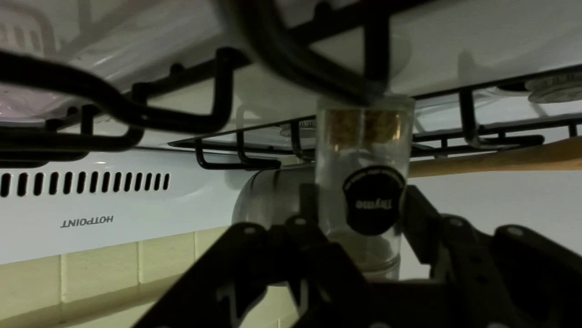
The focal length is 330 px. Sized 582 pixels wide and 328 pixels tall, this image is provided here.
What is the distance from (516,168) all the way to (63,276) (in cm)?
43.9

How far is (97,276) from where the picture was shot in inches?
15.02

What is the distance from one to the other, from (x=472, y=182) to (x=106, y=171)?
1.434ft

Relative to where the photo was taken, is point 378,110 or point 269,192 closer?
point 378,110

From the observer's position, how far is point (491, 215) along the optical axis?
43.2 centimetres

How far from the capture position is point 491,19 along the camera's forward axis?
0.095 meters

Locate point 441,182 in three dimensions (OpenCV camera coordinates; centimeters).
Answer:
(21.2, 2.5, 47.3)

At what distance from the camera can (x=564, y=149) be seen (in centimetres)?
20.6

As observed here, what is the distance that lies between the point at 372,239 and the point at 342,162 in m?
0.036

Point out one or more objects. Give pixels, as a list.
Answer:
- clear spice bottle (361, 182)

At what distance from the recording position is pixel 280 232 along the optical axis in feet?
0.409

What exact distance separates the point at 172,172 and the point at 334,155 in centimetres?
28.7

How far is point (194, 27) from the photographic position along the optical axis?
4.49 inches

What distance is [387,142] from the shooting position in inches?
5.40

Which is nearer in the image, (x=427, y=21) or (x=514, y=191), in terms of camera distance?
(x=427, y=21)

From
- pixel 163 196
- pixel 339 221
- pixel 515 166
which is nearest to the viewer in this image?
pixel 339 221

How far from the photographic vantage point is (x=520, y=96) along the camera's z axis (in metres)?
0.285

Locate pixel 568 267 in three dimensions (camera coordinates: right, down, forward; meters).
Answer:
(0.080, 0.029, 0.097)
